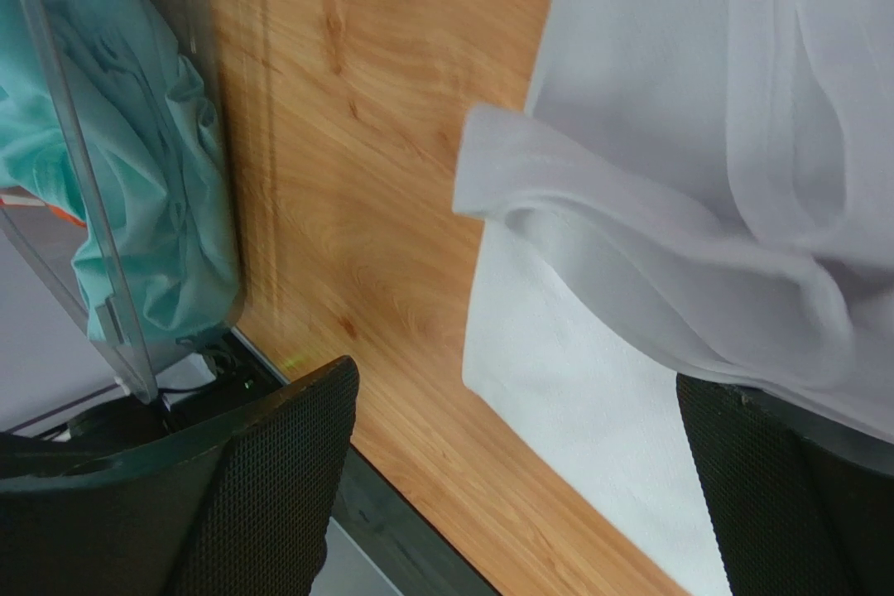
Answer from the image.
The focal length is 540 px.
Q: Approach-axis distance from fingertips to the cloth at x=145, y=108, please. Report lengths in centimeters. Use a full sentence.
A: Measured along the approach axis, the fingertips are short of the cloth at x=145, y=108 by 19.6 cm.
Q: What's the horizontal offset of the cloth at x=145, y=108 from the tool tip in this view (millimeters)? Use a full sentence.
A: The TCP must translate sideways to align with the cloth at x=145, y=108, by 219 mm to the left.
